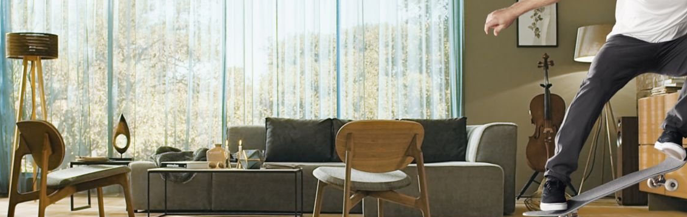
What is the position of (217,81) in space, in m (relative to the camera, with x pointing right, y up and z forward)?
(-1.20, 0.25, 7.88)

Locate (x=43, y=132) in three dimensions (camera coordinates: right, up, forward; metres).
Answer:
(-1.69, -0.13, 4.68)

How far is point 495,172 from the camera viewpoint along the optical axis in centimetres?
568

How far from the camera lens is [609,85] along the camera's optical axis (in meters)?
2.75

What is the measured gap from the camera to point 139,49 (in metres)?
7.91

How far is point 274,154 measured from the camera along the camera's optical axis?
646 cm

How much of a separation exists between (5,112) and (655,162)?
19.0 feet

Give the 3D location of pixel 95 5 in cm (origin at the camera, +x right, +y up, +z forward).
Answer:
(-238, 99, 795)

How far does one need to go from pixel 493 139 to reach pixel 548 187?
310 cm

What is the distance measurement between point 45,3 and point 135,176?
8.57 ft

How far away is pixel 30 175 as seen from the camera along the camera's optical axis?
793 cm

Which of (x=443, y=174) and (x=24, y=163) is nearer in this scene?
(x=443, y=174)

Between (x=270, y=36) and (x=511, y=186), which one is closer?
(x=511, y=186)

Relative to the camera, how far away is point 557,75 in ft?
25.6

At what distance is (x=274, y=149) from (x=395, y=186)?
1.86 meters

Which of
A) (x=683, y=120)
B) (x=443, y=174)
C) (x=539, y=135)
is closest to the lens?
(x=683, y=120)

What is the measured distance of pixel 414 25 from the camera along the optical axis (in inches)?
309

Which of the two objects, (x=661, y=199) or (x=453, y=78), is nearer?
(x=661, y=199)

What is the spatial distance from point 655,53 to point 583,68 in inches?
207

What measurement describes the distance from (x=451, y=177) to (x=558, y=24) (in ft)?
9.44

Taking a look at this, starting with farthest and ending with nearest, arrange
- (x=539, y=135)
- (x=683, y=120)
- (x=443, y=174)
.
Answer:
1. (x=539, y=135)
2. (x=443, y=174)
3. (x=683, y=120)

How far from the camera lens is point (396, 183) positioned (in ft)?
15.8

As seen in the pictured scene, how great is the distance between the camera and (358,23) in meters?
7.88
